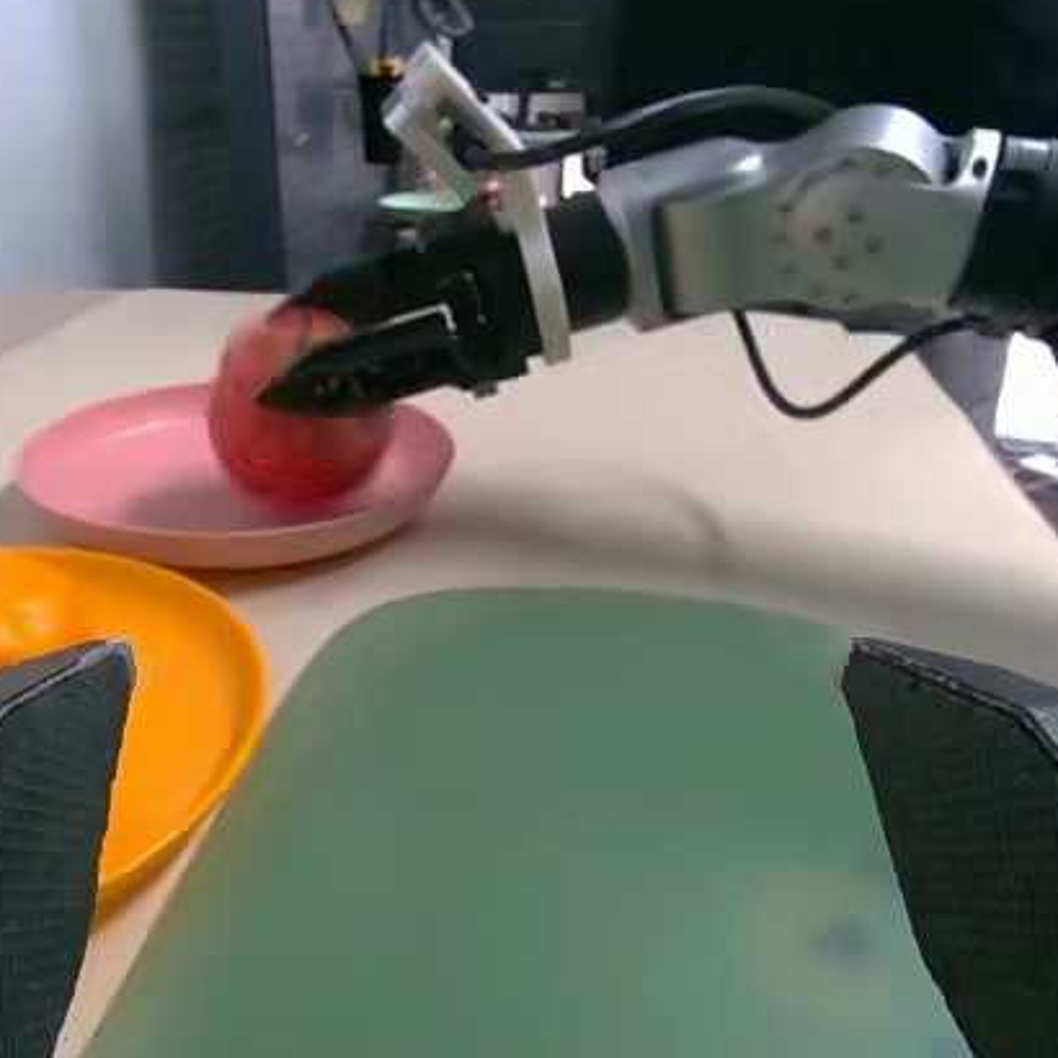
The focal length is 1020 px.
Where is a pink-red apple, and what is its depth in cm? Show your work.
Position in the image: (305, 429)
Opposite edges: (245, 316), (335, 496)
Apparent size = sqrt((335 - 245)^2 + (496 - 316)^2) = 201 px
Real size: about 8.2 cm
Depth = focal length * real size / apparent size = 1020 * 8.2 / 201 = 41.6 cm
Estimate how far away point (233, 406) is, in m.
0.404
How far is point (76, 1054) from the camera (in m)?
0.216
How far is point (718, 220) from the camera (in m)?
0.350
